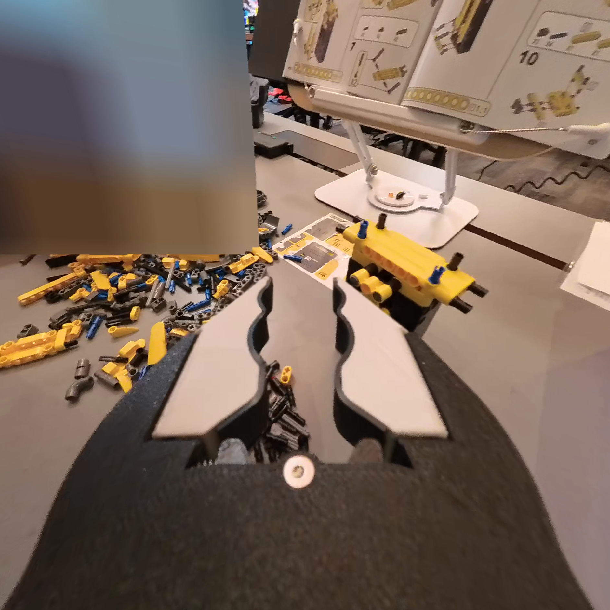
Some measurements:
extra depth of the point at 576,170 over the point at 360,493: 2.256 metres
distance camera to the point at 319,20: 0.308 metres
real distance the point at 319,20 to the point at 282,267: 0.290 metres
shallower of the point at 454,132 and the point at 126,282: the point at 454,132
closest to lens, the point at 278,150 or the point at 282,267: the point at 282,267
